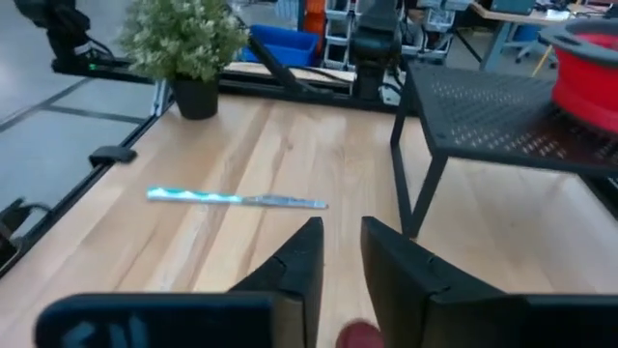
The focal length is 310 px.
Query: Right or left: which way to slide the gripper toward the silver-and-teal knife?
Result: Left.
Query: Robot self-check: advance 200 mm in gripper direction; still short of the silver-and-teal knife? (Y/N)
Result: Y.
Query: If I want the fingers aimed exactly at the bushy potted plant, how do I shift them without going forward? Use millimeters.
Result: Left: 182 mm and up: 75 mm.
